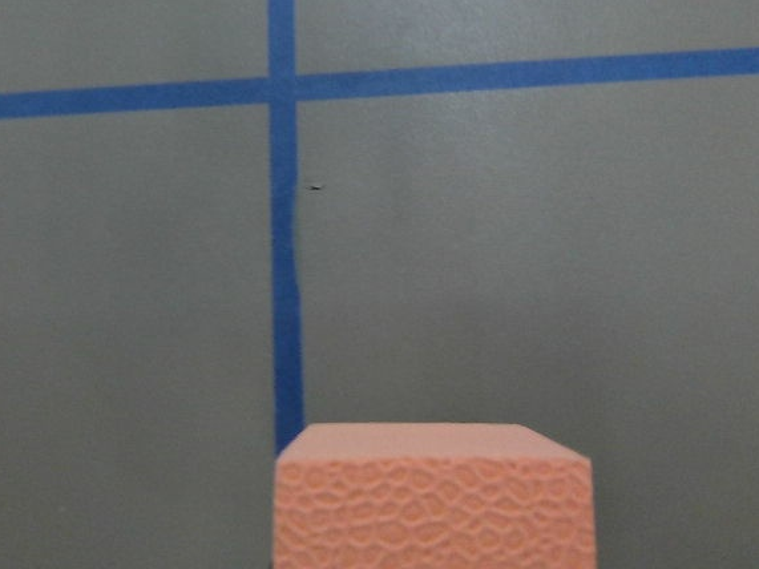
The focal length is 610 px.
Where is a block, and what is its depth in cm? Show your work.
Position in the image: (371, 495)
Opposite edges: (274, 495), (592, 495)
Size in pixels = 592 - 274 = 318 px
Physical size: about 6.5 cm
Depth = focal length * physical size / size in pixels = 610 * 6.5 / 318 = 12.5 cm
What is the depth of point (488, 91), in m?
0.223
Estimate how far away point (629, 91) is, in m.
0.221
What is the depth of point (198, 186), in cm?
22.1
